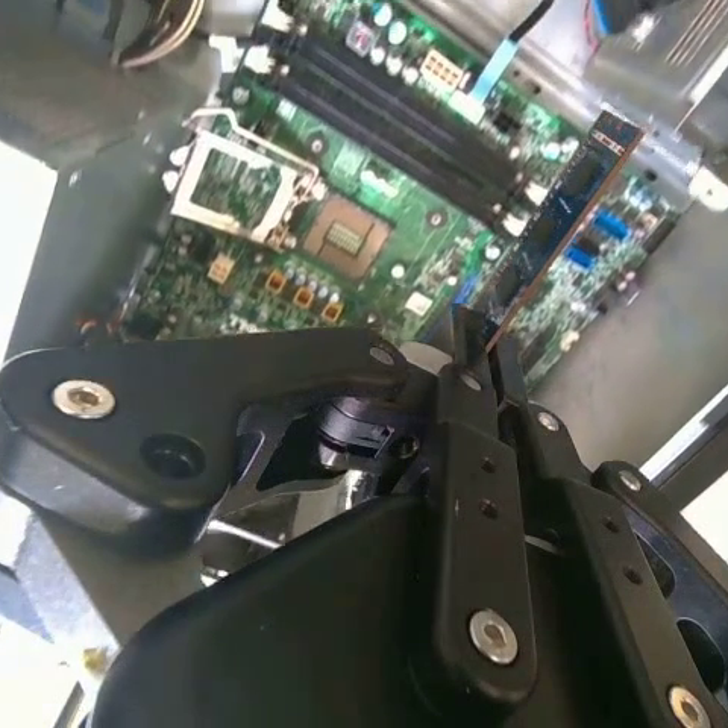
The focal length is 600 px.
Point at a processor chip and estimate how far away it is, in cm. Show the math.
Position in the image: (349, 235)
Opposite edges: (316, 219), (376, 255)
Size in the image = √((376 − 316)² + (255 − 219)²) = 70 px
Real size ≈ 3.9 cm
Depth = focal length × real size / size in the image = 600 × 3.9 / 70 = 33.4 cm
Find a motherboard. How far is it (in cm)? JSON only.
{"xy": [342, 197], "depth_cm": 33.2}
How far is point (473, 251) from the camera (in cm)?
35.5
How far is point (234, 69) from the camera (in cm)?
30.2
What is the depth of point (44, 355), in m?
0.073
